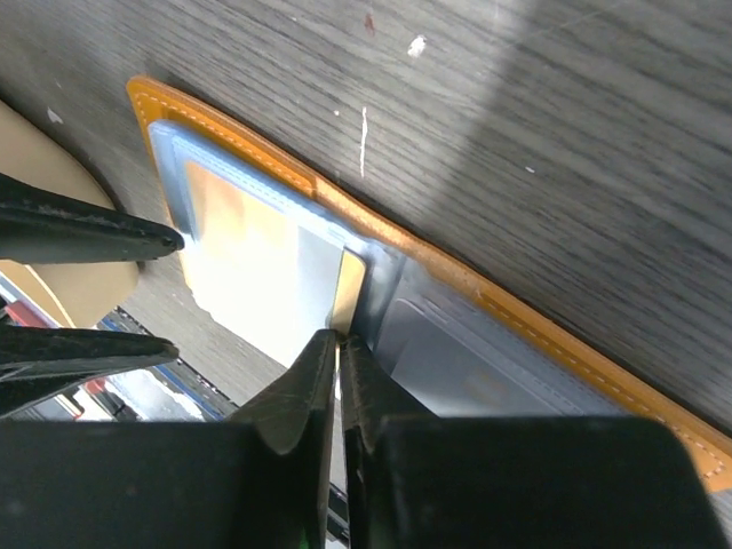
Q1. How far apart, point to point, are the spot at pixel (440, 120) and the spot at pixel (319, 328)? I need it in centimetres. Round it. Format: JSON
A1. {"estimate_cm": 7}

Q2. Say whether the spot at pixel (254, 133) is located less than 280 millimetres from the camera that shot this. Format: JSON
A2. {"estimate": true}

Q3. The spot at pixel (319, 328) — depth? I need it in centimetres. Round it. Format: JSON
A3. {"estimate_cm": 14}

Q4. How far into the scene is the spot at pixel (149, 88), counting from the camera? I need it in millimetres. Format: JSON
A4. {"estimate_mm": 117}

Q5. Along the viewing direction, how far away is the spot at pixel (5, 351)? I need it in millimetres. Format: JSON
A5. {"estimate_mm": 114}

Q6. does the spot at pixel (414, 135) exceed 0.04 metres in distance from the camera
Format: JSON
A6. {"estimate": true}

